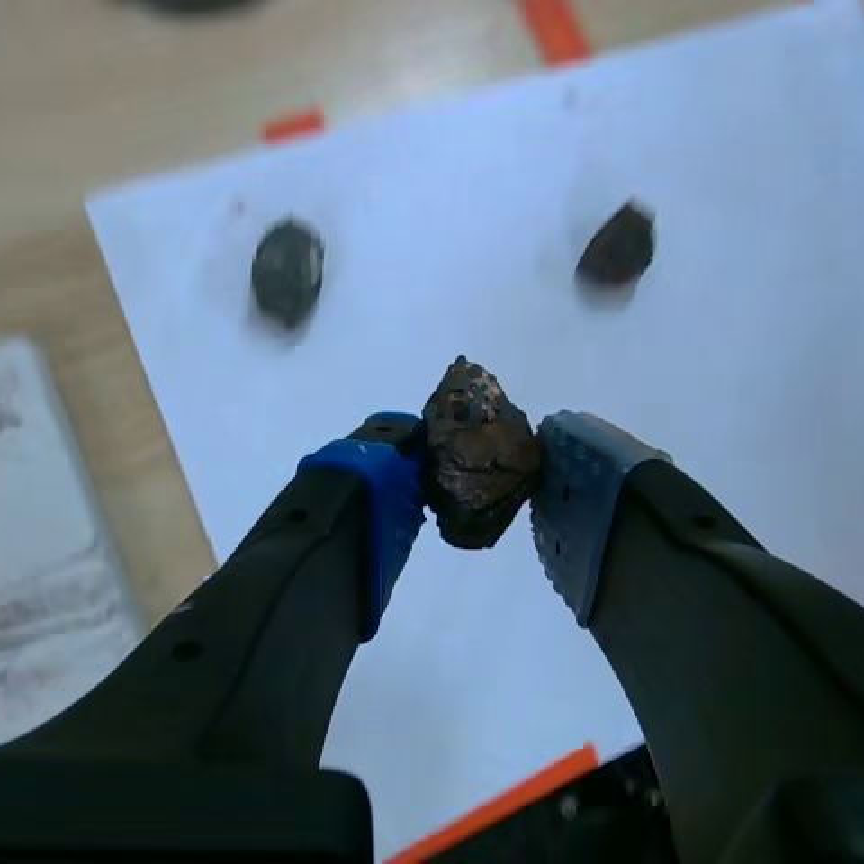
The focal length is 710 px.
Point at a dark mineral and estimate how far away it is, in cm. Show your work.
Pixel: (477, 452)
Edge pixels: (426, 453), (543, 450)
Apparent size = √((543 − 426)² + (453 − 450)²) = 117 px
Actual size ≈ 2.3 cm
Distance from the camera = focal length × actual size / apparent size = 710 × 2.3 / 117 = 14.0 cm
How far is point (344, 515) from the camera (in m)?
0.11
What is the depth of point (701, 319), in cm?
23.1
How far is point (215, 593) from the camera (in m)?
0.09
